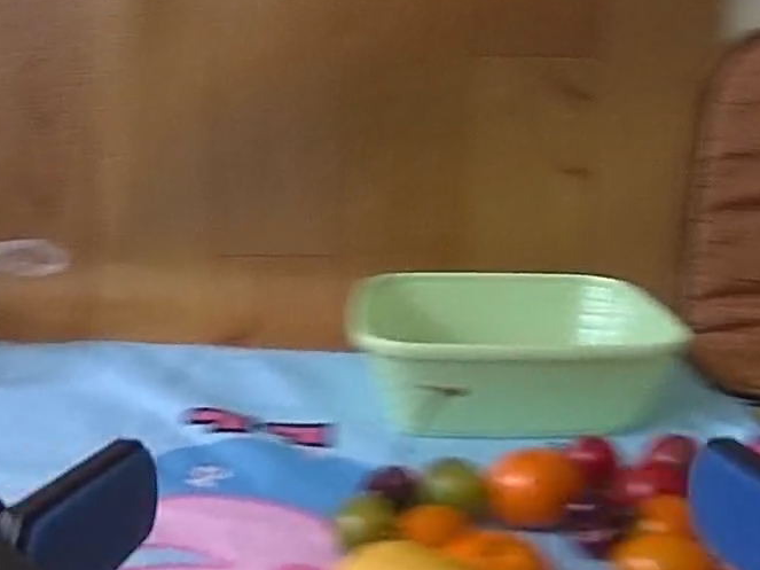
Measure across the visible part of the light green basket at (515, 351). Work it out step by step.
Actual size: about 16.1 cm
Edge pixels: (363, 354), (681, 358)
Size in the image = sqrt((681 - 363)^2 + (358 - 354)^2) = 318 px
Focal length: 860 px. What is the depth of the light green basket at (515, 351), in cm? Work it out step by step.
Depth = focal length * actual size / size in the image = 860 * 16.1 / 318 = 43.5 cm
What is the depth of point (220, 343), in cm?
57.3
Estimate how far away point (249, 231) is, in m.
0.587
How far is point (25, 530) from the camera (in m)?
0.095
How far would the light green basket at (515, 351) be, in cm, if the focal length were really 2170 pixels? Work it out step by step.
Depth = focal length * actual size / size in the image = 2170 * 16.1 / 318 = 109.9 cm
